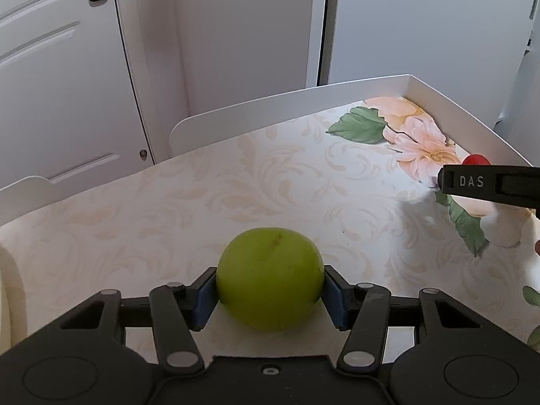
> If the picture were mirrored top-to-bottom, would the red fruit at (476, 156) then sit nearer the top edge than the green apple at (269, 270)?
No.
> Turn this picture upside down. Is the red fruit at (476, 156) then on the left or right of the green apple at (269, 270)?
Left.
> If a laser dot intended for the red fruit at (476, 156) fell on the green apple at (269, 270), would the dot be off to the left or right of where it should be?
Left.
